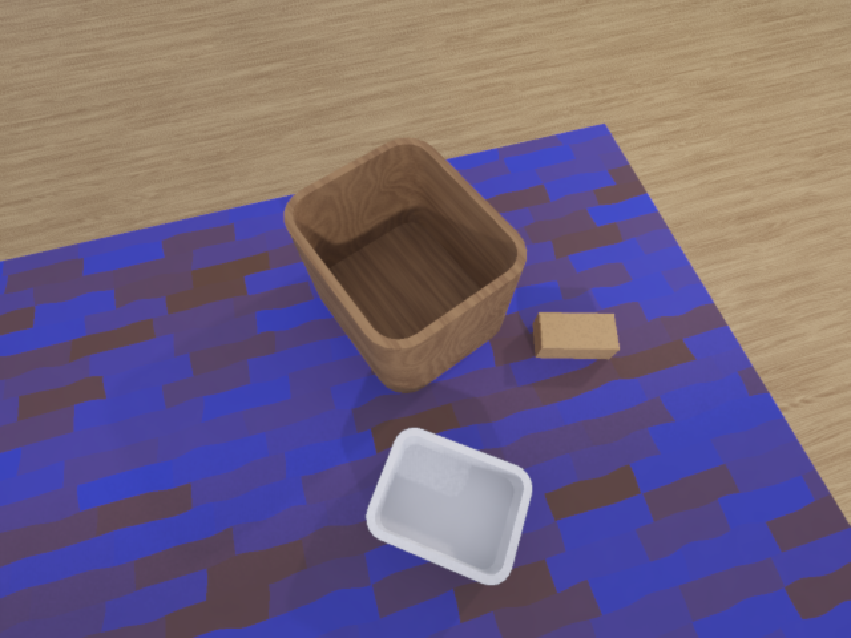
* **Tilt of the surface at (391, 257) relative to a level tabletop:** 0 deg
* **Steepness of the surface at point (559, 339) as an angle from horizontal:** 1 deg
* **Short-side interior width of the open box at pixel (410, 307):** 4.1 inches
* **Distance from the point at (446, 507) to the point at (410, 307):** 5.9 inches
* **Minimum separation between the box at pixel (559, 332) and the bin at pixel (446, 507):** 3.5 inches
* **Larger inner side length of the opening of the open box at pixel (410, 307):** 4.8 inches
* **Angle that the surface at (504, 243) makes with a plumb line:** 1 deg
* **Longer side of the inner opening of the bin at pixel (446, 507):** 3.1 inches
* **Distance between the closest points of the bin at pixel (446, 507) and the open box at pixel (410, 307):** 1.3 inches
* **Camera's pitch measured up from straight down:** 24 deg
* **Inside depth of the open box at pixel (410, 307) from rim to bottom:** 3.6 inches
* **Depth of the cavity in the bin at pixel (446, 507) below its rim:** 1.4 inches
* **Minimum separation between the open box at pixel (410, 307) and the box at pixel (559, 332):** 0.9 inches
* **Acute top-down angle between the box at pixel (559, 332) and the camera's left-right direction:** 1 deg
